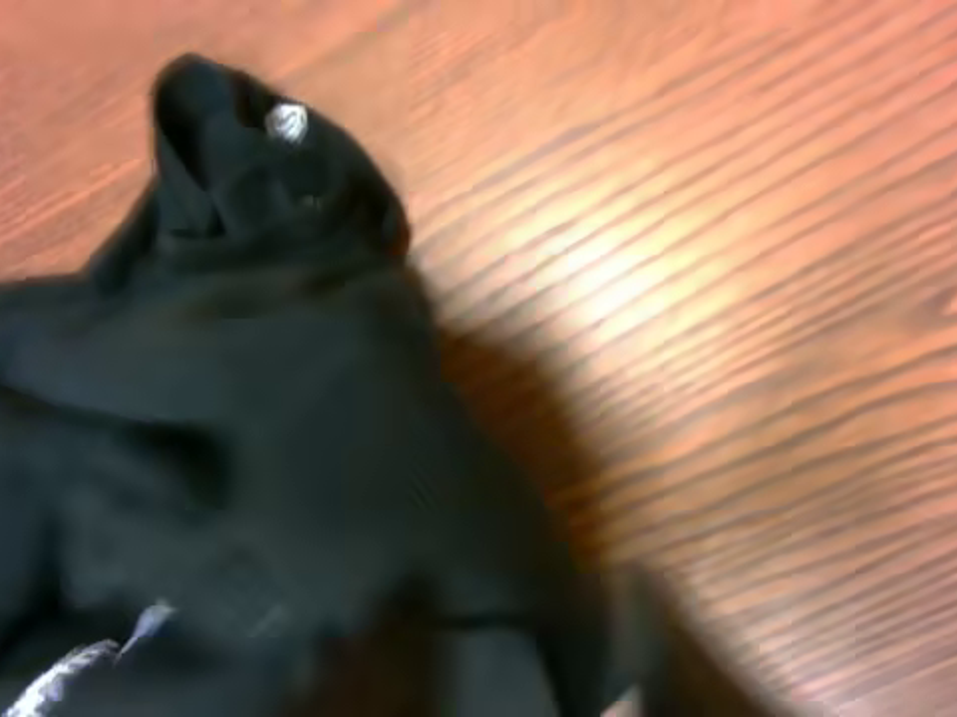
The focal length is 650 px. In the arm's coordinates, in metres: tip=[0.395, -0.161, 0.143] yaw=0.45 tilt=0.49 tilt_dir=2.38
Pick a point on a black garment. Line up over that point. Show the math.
Black garment: at (112, 425)
Where the gripper would land: (607, 460)
Gap right in the image ≈ -0.193 m
Gap up in the image ≈ 0.010 m
Image right, in the arm's axes = (cos(yaw), sin(yaw)) = (cos(0.45), sin(0.45)) = (0.900, 0.435)
Image up, in the arm's axes = (-sin(yaw), cos(yaw)) = (-0.435, 0.900)
Move = gap right * image right + gap up * image up = -0.193 * (0.900, 0.435) + 0.010 * (-0.435, 0.900) = (-0.178, -0.075) m
New position = tip + move = (0.395, -0.161) + (-0.178, -0.075) = (0.217, -0.236) m
Distance to move = sqrt((-0.178)^2 + (-0.075)^2) = 0.193 m
Lined up before the move (within 0.02 m)? 0.193 >= 0.02, so no
